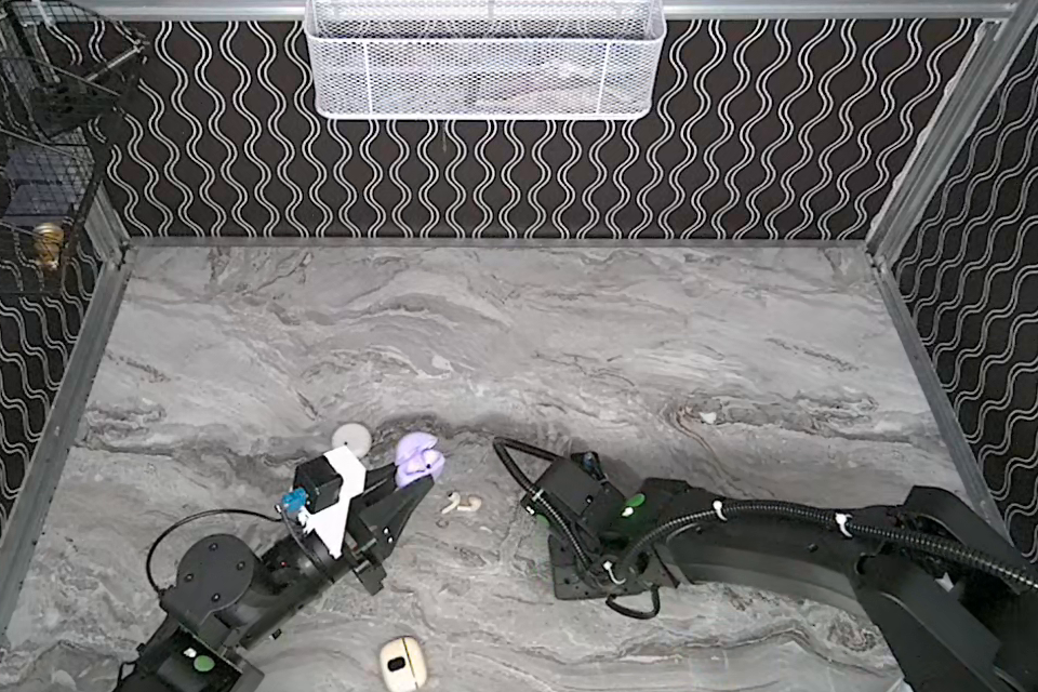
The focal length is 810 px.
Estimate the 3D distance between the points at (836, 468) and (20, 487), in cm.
102.6
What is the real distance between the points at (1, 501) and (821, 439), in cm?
101.8
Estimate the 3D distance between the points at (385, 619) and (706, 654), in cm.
34.4
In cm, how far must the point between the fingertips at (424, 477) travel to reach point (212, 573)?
20.6
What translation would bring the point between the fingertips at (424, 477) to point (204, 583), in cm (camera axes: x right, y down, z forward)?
-15.3, 5.1, -13.8
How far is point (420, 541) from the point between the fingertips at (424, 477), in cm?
23.7
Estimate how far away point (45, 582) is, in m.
0.900
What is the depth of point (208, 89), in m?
1.074
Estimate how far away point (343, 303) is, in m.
1.158
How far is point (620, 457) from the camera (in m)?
1.000
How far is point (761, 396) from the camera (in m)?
1.059
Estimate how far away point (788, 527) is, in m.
0.553
